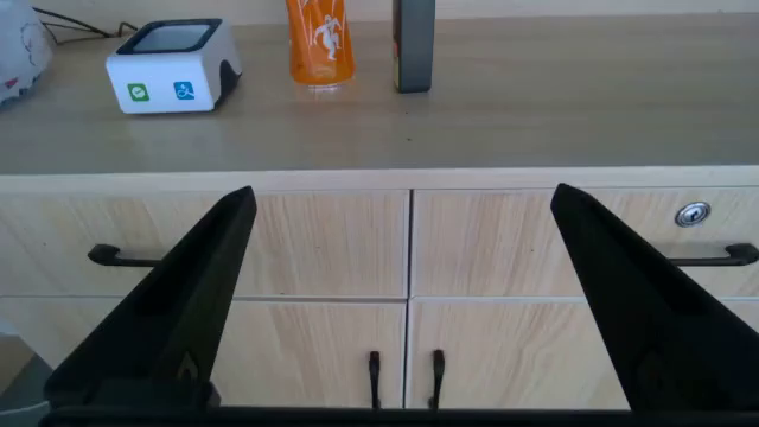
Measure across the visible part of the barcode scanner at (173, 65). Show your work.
Actual size ~ 13.2 cm
Endpoints: (107, 69), (240, 63)
Size in pixels = sqrt((240 - 107)**2 + (69 - 63)**2) = 133 px
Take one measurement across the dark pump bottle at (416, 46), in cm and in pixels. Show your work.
Actual size ~ 3.9 cm
Endpoints: (394, 46), (433, 46)
Size in pixels = 433 - 394 = 39 px
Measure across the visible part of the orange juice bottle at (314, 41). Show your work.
Actual size ~ 5.8 cm
Endpoints: (291, 43), (350, 39)
Size in pixels = sqrt((350 - 291)**2 + (43 - 39)**2) = 59 px
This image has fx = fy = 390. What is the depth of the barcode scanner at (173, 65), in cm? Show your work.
Distance = focal length * actual size / size in pixels = 390 * 13.2 / 133 = 38.7 cm
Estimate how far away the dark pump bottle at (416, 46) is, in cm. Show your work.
Distance = focal length * actual size / size in pixels = 390 * 3.9 / 39 = 39.0 cm
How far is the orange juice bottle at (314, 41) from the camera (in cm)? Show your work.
Distance = focal length * actual size / size in pixels = 390 * 5.8 / 59 = 38.3 cm
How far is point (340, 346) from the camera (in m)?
0.46
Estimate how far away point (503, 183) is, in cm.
31.1
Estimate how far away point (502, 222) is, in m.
0.35
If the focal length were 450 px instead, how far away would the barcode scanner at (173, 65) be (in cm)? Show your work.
Distance = focal length * actual size / size in pixels = 450 * 13.2 / 133 = 44.7 cm
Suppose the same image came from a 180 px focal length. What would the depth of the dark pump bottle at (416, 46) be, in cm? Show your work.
Distance = focal length * actual size / size in pixels = 180 * 3.9 / 39 = 18.0 cm
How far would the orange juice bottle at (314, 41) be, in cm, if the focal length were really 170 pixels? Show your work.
Distance = focal length * actual size / size in pixels = 170 * 5.8 / 59 = 16.7 cm
